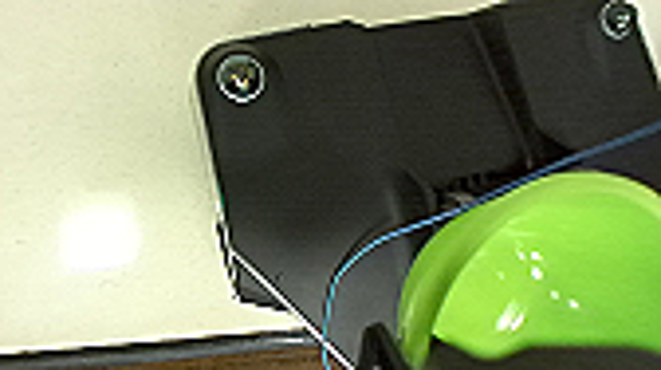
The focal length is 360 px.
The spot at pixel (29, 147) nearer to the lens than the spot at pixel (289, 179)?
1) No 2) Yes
1)

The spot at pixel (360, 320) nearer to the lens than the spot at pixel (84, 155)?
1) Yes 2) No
1)

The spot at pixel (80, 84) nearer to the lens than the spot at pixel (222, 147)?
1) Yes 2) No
2)

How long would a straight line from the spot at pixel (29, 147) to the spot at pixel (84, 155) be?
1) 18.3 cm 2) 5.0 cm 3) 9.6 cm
3)

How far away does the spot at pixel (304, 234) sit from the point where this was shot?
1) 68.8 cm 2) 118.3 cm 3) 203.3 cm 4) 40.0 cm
4)

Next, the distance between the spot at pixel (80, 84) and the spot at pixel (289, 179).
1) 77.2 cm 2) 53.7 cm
2)

